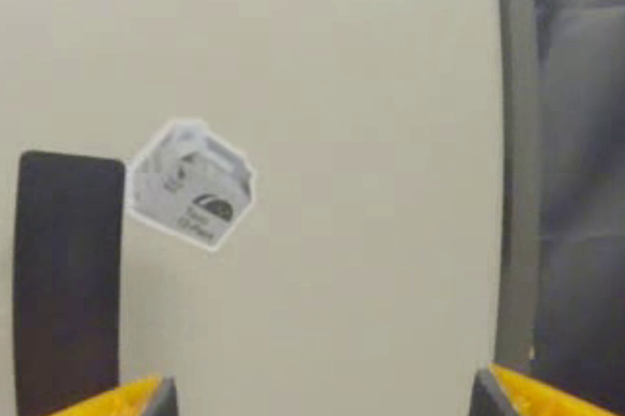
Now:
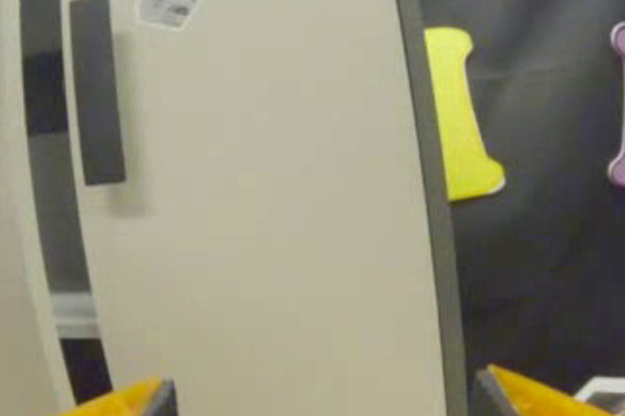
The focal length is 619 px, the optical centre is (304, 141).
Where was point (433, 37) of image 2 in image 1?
hidden
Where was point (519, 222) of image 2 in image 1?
hidden
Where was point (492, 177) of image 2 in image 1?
hidden
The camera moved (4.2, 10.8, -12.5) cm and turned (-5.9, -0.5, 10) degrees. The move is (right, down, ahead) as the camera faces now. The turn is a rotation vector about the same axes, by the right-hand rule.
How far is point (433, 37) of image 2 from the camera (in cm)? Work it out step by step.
Same point in image 1: hidden, so can't triangulate
Estimated depth ≈ 87.2 cm
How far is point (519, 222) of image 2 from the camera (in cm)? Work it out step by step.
Same point in image 1: hidden, so can't triangulate
Estimated depth ≈ 85.4 cm
